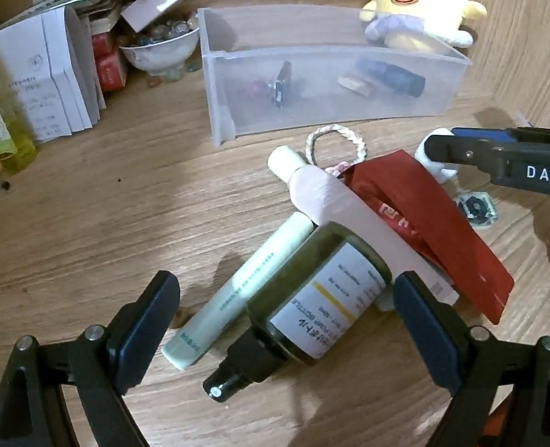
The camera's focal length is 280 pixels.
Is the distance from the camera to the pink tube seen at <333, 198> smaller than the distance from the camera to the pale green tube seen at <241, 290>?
nope
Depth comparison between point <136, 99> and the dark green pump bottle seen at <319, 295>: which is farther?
point <136, 99>
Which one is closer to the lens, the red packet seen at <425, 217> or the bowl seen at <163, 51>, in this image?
the red packet
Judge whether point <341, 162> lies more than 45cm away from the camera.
nope
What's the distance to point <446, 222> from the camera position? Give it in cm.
about 13.8cm
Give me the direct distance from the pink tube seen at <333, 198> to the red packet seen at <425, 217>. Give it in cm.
about 5.4cm
